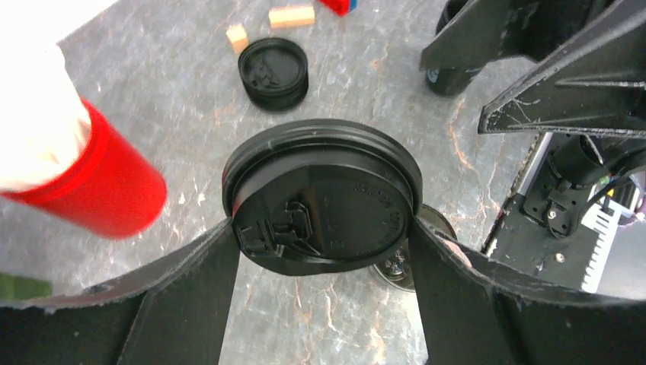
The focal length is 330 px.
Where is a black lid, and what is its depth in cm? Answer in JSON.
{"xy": [272, 61], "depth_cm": 45.0}
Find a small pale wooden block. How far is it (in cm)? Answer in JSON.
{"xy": [290, 17], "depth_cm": 54.1}
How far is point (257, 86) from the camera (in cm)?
43.8
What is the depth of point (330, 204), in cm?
13.0
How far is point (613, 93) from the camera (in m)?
0.153
